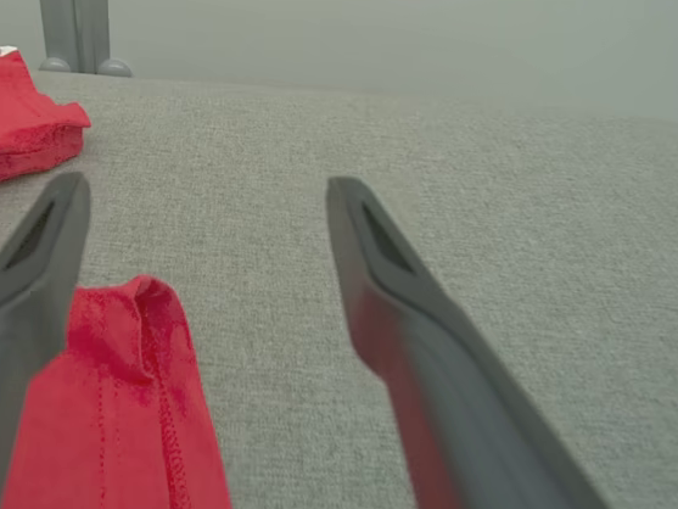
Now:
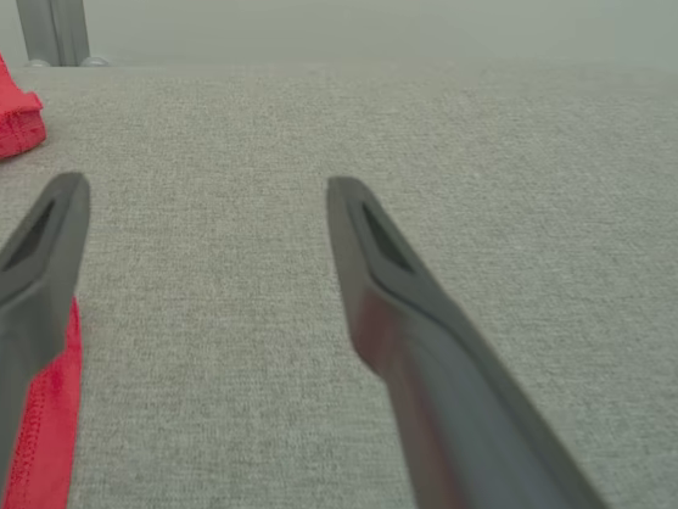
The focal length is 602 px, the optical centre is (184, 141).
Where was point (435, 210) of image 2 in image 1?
[487, 279]
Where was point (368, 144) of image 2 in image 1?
[413, 194]
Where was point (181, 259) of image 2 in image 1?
[210, 315]
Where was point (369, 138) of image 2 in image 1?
[414, 187]
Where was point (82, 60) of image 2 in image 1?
[101, 62]
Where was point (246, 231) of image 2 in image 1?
[281, 287]
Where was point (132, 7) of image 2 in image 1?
[157, 12]
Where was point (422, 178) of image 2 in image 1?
[473, 240]
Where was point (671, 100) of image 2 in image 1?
out of view
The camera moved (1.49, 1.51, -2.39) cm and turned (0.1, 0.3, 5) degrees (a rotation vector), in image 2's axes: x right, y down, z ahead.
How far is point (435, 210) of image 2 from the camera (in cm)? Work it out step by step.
Same point in image 1: (487, 279)
Lens distortion: small
With the camera's turn undone = (487, 279) rotated by (-0.1, -0.3, -5) degrees = (494, 253)
Disparity in x = 494 - 435 = 59 px
Pixels from centre = 494 - 184 = 310 px
Depth = (focal length * move right - pixels from centre * move ahead) / disparity = (602 * 1.49 - 310 * (-2.39)) / 59 = (896.98 - (-740.9)) / 59 = 1637.88 / 59 = 27.8 cm
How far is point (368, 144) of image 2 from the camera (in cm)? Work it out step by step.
Same point in image 1: (413, 194)
Lens distortion: small
With the camera's turn undone = (413, 194) rotated by (-0.1, -0.3, -5) degrees = (413, 175)
Disparity in x = 413 - 368 = 45 px
Pixels from centre = 413 - 184 = 229 px
Depth = (focal length * move right - pixels from centre * move ahead) / disparity = (602 * 1.49 - 229 * (-2.39)) / 45 = (896.98 - (-547.31)) / 45 = 1444.29 / 45 = 32.1 cm
